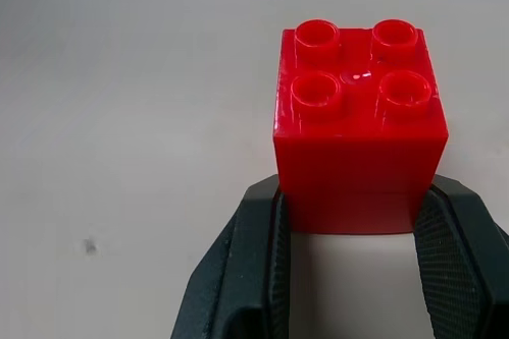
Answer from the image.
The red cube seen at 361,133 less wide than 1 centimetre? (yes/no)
no
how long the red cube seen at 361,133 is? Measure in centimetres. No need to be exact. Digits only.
5
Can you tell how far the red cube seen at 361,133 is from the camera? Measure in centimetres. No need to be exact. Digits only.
7
